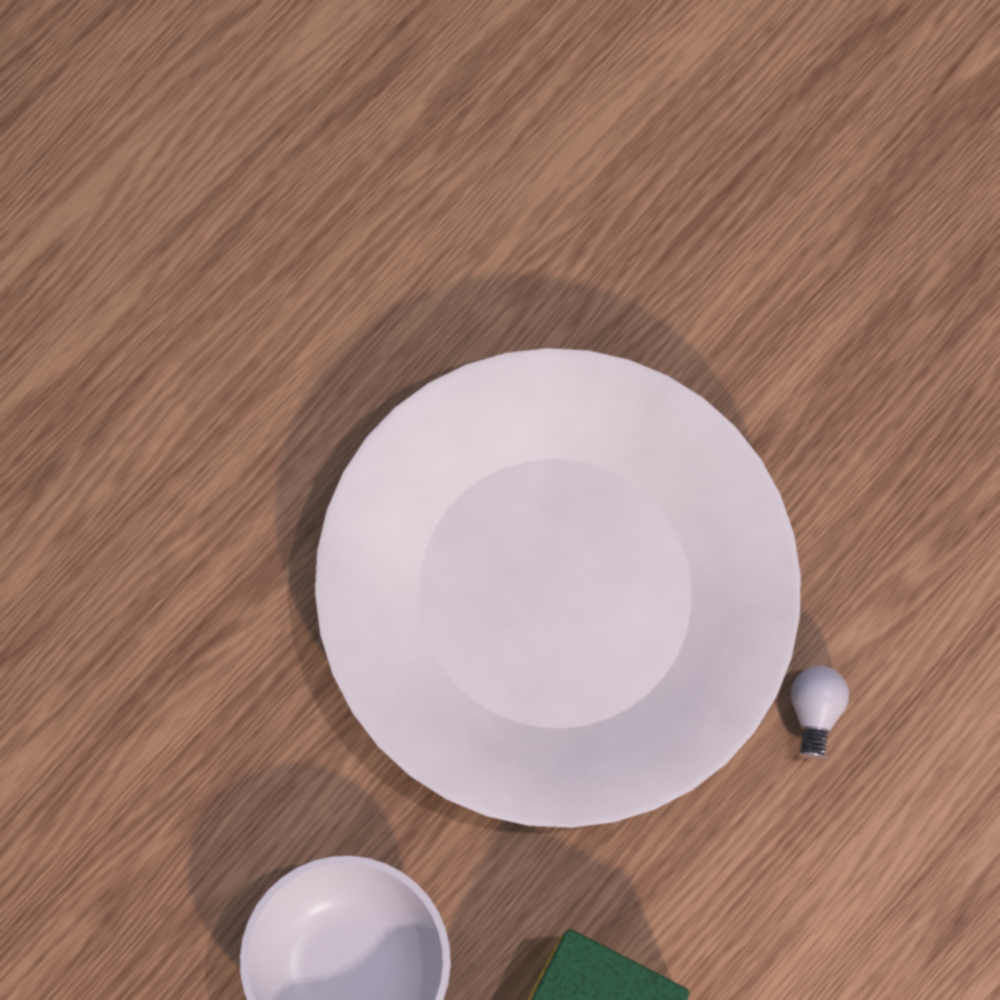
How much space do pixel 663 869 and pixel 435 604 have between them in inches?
5.75

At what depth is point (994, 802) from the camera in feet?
4.40

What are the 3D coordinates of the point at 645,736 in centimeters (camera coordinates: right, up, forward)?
(6.1, -9.9, 132.7)

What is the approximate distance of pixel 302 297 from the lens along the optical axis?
4.488ft

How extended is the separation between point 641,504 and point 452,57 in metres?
0.22

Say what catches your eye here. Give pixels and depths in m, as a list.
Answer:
- bulb (818, 707): 1.322 m

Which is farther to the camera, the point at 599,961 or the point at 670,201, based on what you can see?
the point at 670,201

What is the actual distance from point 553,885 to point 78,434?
0.907 ft

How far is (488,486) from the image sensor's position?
4.434 feet

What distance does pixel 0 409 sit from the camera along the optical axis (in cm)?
134.9

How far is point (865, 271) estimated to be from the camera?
4.548 feet

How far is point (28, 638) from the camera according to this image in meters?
1.33

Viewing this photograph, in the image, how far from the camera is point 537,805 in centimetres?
130.8

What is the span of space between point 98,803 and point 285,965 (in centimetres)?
10.3

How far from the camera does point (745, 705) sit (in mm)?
1322

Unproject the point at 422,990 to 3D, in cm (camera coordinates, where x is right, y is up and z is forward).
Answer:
(-3.2, -20.0, 129.5)
